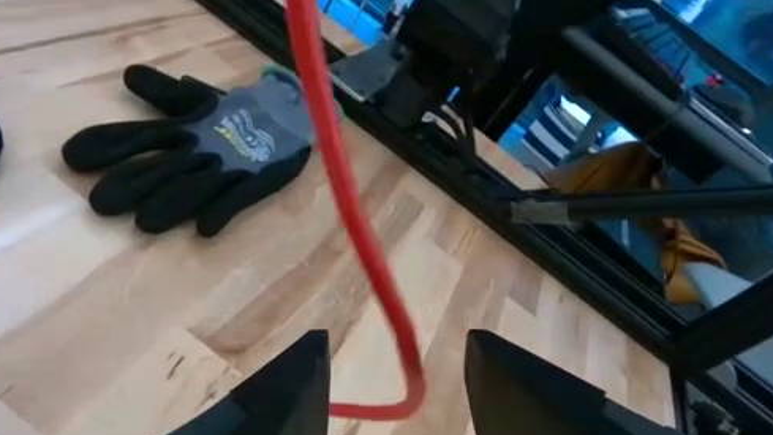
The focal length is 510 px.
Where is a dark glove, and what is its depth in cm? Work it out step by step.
Location: (198, 163)
Opposite edges: (64, 147), (308, 155)
Apparent size = sqrt((308 - 64)**2 + (155 - 147)**2) = 244 px
Physical size ~ 17.2 cm
Depth = focal length * physical size / apparent size = 510 * 17.2 / 244 = 36.0 cm
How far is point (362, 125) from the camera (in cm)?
49.7
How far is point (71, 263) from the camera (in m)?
0.27
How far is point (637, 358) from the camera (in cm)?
47.5
